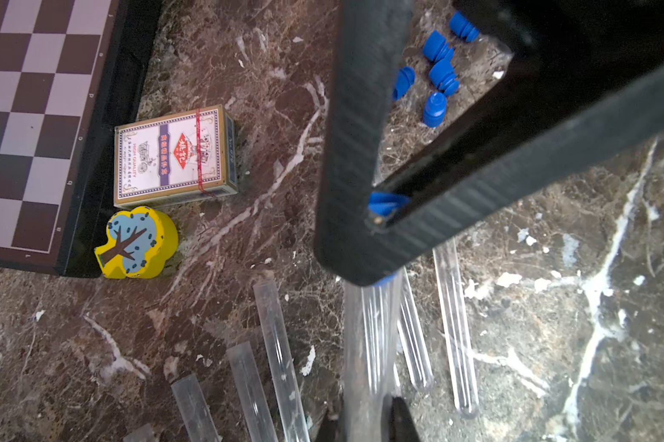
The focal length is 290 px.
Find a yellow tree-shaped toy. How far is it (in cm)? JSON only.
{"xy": [137, 243], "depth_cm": 20.9}
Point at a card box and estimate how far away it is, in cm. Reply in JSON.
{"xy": [175, 154], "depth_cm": 21.1}
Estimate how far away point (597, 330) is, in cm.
17.9
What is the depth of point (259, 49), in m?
0.236
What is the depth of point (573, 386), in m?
0.176
